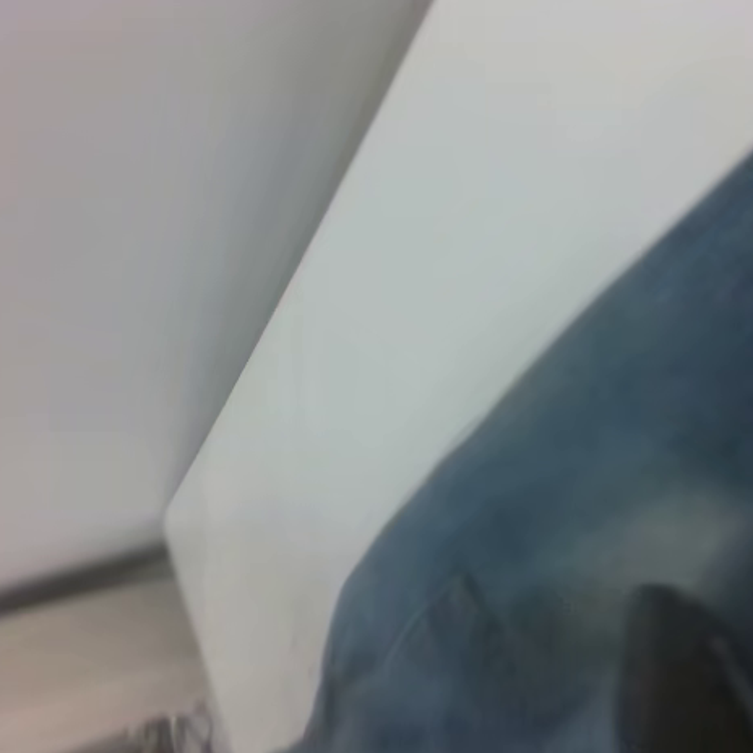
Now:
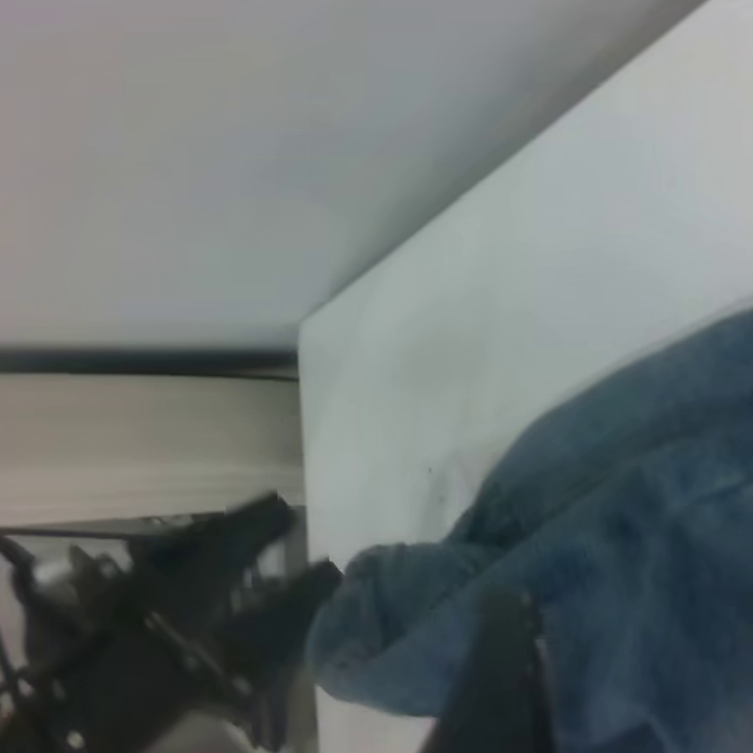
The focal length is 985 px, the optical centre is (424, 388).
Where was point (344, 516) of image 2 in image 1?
[247, 705]
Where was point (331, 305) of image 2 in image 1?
[182, 494]
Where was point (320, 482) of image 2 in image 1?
[220, 674]
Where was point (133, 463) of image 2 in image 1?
[24, 709]
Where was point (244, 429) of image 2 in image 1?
[134, 639]
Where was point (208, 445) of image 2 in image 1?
[99, 667]
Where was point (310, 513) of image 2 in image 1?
[221, 707]
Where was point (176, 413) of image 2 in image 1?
[57, 644]
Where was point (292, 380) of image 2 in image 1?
[174, 574]
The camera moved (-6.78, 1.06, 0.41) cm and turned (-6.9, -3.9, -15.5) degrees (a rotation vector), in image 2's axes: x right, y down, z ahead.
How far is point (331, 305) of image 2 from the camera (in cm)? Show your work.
Match in image 1: (182, 494)
Lens distortion: small
Corrected for the turn = (182, 494) rotated by (6.9, 3.9, 15.5) degrees = (248, 317)
Shift in x = 248 - 331 = -83 px
Pixels from centre = 248 - 424 = -176 px
Depth = (focal length * move right - pixels from centre * move ahead) / shift = (985 * (-6.78) - (-176) * 0.41) / (-83) = (-6678.3 - (-72.16)) / (-83) = -6606.14 / (-83) = 79.6 cm
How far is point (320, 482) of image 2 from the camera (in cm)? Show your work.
Match in image 1: (220, 674)
Lens distortion: small
Corrected for the turn = (220, 674) rotated by (6.9, 3.9, 15.5) degrees = (242, 495)
Shift in x = 242 - 320 = -78 px
Pixels from centre = 242 - 424 = -182 px
Depth = (focal length * move right - pixels from centre * move ahead) / shift = (985 * (-6.78) - (-182) * 0.41) / (-78) = (-6678.3 - (-74.62)) / (-78) = -6603.68 / (-78) = 84.7 cm
